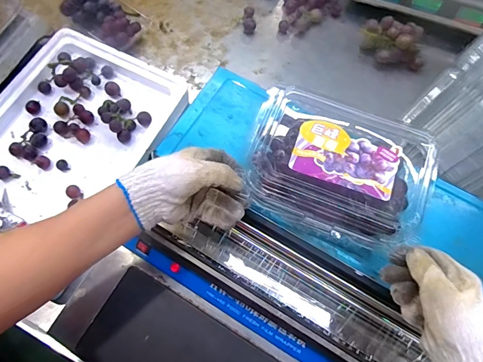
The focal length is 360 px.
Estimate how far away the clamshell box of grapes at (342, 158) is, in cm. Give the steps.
Endpoints: (252, 139), (427, 200)
Actual size ≈ 20.8 cm
Apparent size = √((427 - 252)² + (200 - 139)²) = 185 px
Distance from the camera = focal length · actual size / apparent size = 360 · 20.8 / 185 = 40.5 cm
